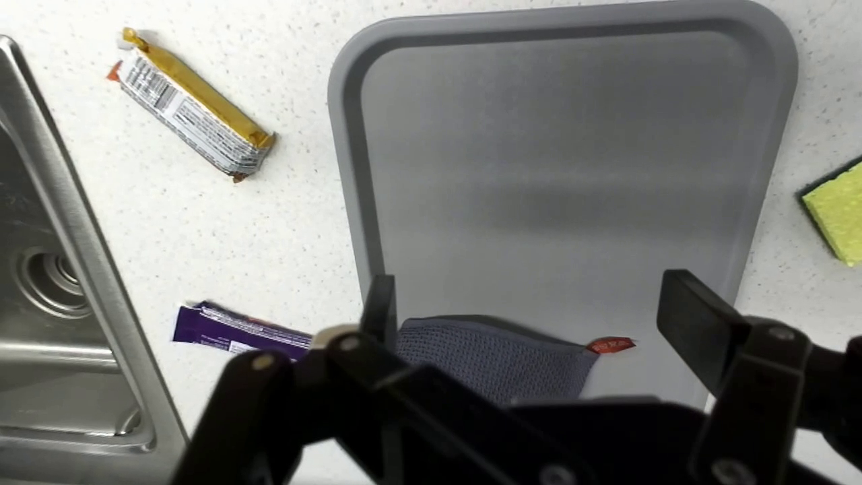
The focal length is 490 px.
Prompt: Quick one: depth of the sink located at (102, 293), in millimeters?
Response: 475

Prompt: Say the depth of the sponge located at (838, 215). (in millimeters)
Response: 347

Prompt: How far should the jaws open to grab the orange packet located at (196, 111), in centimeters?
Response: 4.3

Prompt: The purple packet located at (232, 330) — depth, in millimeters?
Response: 462

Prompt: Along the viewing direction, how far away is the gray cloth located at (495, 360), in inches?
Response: 16.6

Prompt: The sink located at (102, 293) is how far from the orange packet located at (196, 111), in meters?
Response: 0.244

